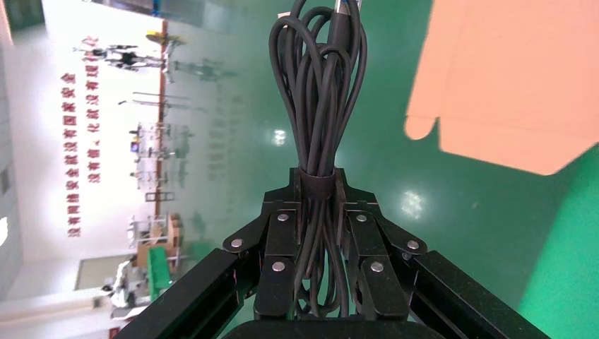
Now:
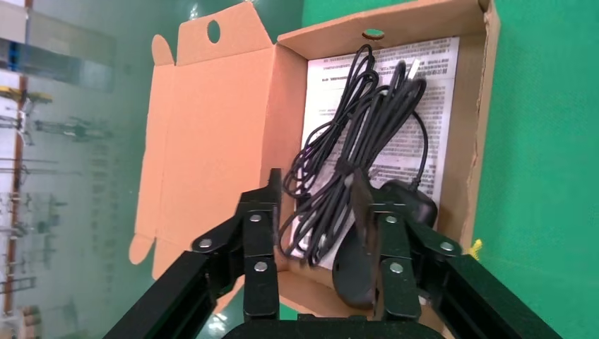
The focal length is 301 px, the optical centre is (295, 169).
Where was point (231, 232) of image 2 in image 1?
on the gripper
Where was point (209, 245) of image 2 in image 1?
on the gripper
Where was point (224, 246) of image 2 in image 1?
on the gripper
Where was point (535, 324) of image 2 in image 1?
on the gripper
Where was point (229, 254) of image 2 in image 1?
on the gripper
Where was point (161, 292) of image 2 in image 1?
on the gripper
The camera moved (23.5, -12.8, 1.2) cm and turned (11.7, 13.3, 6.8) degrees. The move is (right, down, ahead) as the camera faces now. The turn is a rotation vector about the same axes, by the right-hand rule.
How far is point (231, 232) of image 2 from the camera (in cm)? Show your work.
Match in image 1: it moves with the camera, so can't triangulate
Estimated depth ≈ 11.3 cm
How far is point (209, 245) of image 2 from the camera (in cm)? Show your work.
Match in image 1: it moves with the camera, so can't triangulate
Estimated depth ≈ 10.6 cm
